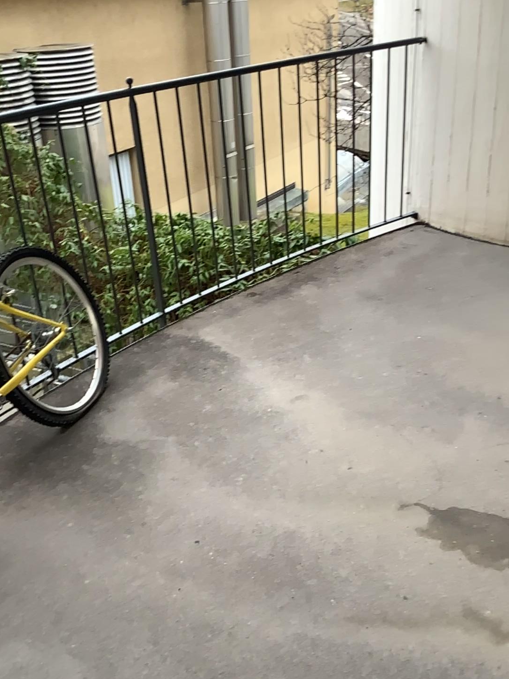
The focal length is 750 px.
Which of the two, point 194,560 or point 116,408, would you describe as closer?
point 194,560

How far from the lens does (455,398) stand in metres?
2.68

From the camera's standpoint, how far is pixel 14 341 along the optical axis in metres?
2.47

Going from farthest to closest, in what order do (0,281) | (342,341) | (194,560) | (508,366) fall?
1. (342,341)
2. (508,366)
3. (0,281)
4. (194,560)

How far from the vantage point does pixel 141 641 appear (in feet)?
5.72

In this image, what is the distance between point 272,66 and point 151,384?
5.55 feet

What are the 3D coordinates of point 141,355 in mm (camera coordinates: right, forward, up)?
(-461, 3043, -66)

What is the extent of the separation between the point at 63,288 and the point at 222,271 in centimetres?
102

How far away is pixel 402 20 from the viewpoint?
13.7 feet

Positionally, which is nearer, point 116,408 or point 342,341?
point 116,408

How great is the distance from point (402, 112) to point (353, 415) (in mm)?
2359

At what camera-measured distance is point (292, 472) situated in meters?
2.33

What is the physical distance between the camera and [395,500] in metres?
2.19

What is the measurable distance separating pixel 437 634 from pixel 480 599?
0.53 feet

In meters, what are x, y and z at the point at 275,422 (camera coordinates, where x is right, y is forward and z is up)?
(0.07, 2.58, -0.29)

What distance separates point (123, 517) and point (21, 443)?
1.85 feet

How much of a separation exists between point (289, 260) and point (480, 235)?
107 centimetres

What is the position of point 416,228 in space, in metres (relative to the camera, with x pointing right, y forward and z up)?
(0.96, 4.43, 0.65)

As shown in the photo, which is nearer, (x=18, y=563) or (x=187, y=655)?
(x=187, y=655)

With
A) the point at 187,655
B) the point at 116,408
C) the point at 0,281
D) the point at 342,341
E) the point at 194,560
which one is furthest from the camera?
the point at 342,341

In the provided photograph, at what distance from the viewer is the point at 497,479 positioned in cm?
224

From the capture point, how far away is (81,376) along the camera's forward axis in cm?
272

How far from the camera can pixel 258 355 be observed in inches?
120
